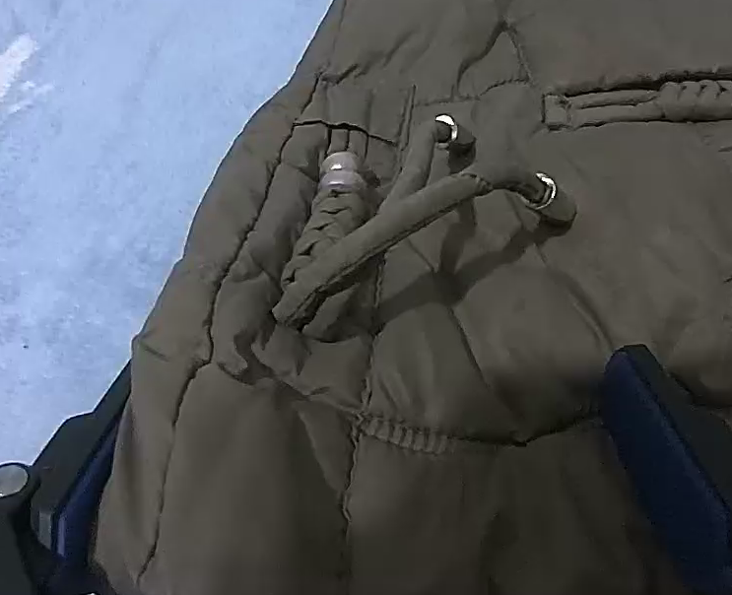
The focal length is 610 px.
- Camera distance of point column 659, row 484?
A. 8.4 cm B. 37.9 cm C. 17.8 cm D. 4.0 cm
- A.
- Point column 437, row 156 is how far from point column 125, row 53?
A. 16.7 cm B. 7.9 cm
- A.
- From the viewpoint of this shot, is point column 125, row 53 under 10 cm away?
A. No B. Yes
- A.
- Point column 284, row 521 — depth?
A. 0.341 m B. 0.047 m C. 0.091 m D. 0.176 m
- C.
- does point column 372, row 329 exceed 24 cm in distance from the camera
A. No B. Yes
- A.
